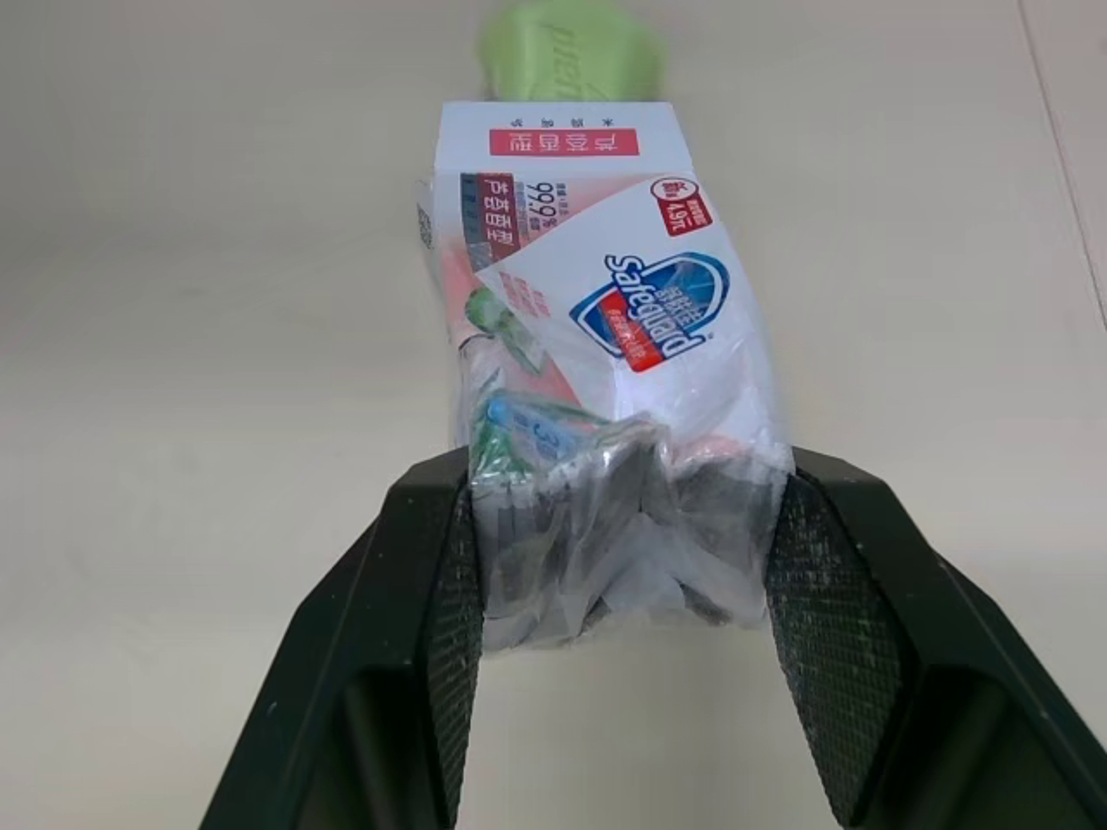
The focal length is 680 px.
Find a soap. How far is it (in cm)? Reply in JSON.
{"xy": [569, 52], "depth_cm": 18.2}
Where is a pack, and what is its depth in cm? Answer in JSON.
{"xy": [597, 312], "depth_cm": 10.5}
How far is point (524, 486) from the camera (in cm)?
8.0
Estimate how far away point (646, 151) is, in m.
0.13
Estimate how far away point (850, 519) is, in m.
0.07
